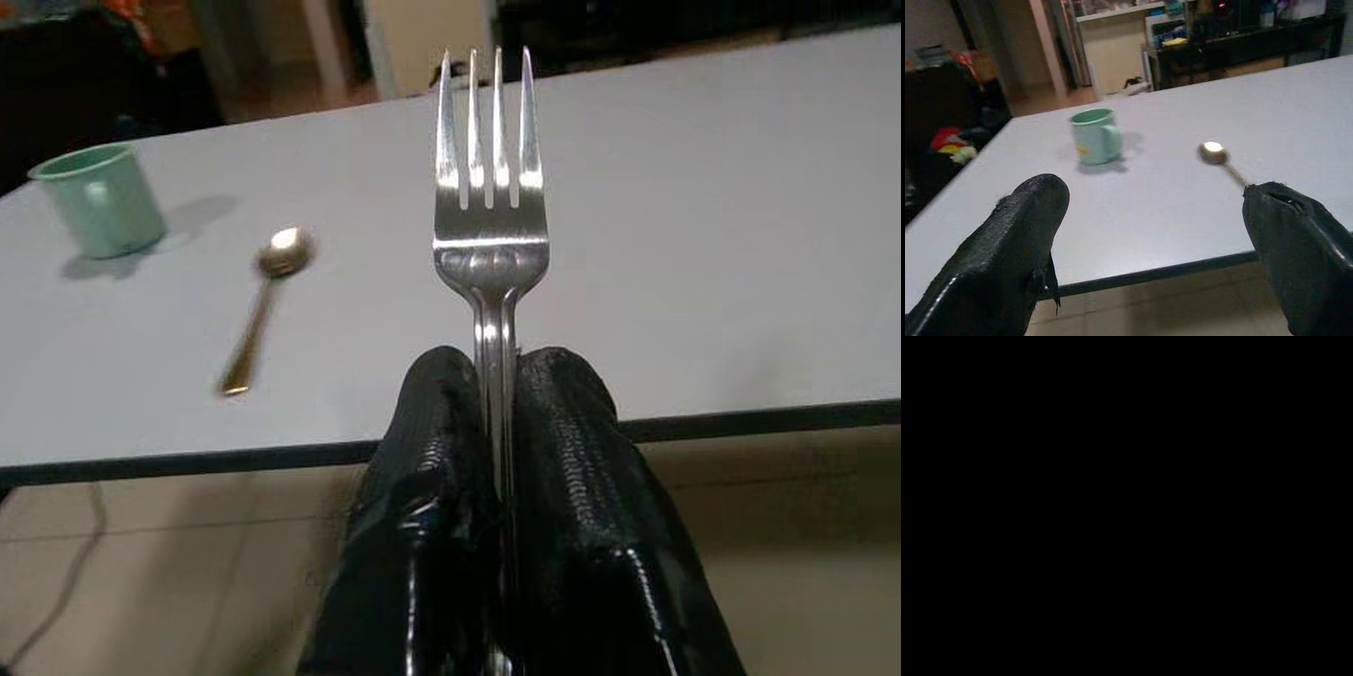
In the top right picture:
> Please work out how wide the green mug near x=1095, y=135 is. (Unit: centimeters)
7.2 centimeters
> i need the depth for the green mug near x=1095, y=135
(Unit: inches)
Depth: 16.9 inches.
